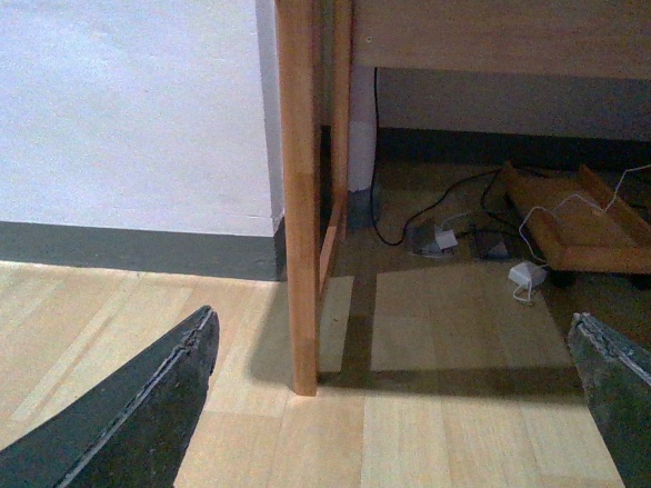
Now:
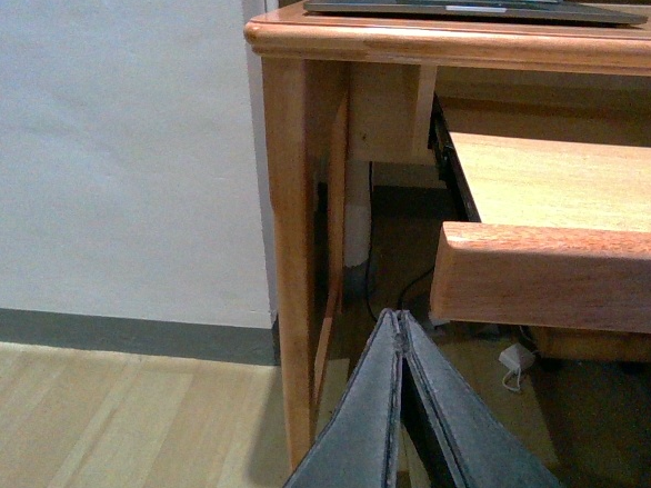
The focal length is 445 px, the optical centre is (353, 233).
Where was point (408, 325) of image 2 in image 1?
on the gripper
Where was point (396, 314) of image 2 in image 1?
on the gripper
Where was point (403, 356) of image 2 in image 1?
on the gripper
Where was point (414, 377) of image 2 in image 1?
on the gripper
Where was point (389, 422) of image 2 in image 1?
on the gripper
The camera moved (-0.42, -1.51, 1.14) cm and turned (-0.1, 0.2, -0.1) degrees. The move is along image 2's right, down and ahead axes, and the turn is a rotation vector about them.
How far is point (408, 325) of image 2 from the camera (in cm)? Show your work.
Same point in image 1: it moves with the camera, so can't triangulate
Depth by eye ≈ 9.2 cm
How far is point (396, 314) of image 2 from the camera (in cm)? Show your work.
Same point in image 1: it moves with the camera, so can't triangulate
Depth by eye ≈ 9.7 cm
